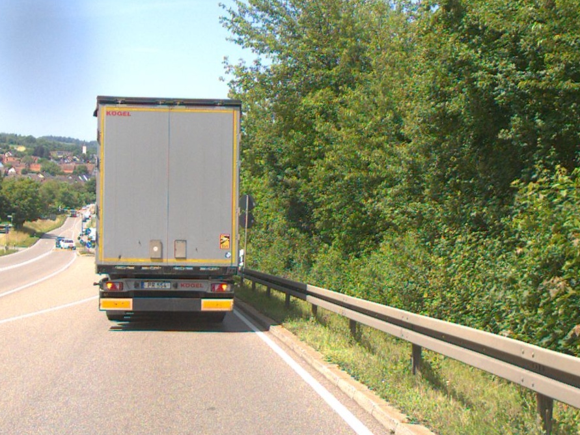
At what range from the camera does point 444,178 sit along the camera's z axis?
19.9 metres

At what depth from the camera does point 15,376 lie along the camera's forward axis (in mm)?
11791

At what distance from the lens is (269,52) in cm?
3360

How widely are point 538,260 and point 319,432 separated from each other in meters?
4.60

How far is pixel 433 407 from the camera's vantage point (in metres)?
9.38

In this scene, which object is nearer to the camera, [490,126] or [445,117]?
[490,126]

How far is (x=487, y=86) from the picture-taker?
17048 mm

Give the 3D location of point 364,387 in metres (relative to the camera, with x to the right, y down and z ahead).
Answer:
(0.75, 1.66, 10.77)

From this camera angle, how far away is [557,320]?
11770mm

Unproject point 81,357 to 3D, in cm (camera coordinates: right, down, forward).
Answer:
(-283, 181, 1413)

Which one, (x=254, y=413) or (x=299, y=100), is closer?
(x=254, y=413)

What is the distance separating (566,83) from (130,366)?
21.7 feet

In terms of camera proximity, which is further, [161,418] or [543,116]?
[543,116]

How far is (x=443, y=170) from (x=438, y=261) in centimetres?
182

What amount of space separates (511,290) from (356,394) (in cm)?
318

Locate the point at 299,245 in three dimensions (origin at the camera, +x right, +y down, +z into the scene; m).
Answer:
(0.33, 0.98, 38.82)

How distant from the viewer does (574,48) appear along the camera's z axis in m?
14.5

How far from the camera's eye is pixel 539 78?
14857mm

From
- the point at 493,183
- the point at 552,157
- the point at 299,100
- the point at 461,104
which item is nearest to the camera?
the point at 552,157

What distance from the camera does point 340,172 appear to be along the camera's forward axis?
28586mm

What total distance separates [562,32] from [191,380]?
7.17 meters

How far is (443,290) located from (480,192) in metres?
2.01

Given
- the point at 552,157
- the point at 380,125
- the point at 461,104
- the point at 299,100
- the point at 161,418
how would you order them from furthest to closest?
the point at 299,100, the point at 380,125, the point at 461,104, the point at 552,157, the point at 161,418
